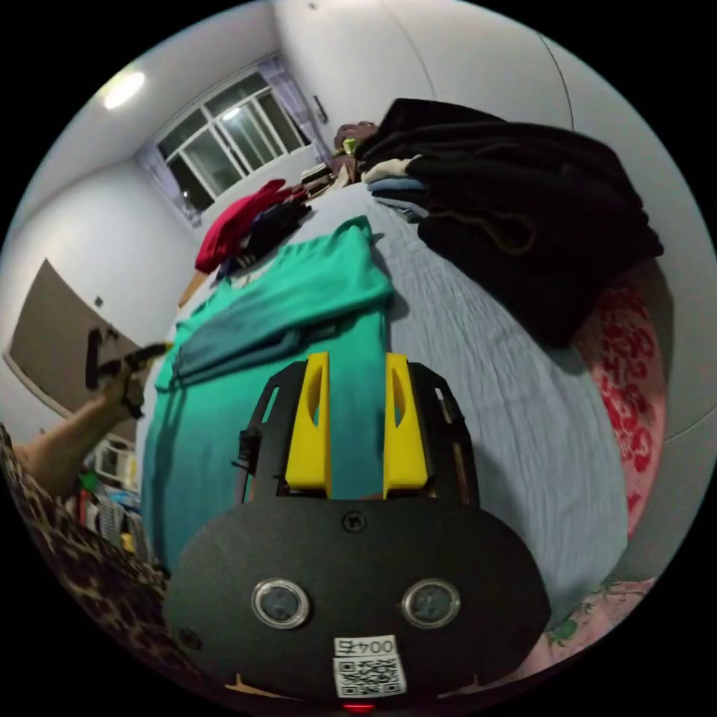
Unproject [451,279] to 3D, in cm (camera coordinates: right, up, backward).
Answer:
(12.5, 11.3, -25.2)

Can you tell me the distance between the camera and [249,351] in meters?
0.292

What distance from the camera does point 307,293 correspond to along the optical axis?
29.4cm

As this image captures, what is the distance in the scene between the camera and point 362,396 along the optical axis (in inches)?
8.14

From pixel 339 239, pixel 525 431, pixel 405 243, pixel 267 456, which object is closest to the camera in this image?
pixel 267 456

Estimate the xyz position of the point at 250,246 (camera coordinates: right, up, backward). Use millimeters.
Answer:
(-325, 347, -516)

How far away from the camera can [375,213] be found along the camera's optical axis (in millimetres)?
441

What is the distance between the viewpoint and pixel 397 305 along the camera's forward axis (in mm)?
261

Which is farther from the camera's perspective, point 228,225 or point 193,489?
point 228,225

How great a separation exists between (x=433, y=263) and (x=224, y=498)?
0.433 meters

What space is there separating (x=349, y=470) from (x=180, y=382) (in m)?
0.419

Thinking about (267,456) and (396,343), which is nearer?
(267,456)

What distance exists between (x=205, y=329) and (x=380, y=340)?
0.406 meters

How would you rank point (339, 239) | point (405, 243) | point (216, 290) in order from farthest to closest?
1. point (216, 290)
2. point (339, 239)
3. point (405, 243)

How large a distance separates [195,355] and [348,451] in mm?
369

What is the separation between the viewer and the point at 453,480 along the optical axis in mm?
59

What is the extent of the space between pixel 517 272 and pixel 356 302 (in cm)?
18.1

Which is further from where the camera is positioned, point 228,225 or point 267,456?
point 228,225

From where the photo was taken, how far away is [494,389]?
0.171 m

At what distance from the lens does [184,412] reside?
307 mm

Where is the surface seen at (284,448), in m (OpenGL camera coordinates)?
(-0.027, -0.031, -0.069)

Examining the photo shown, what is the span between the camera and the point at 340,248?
370 mm

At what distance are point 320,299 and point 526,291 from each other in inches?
9.72
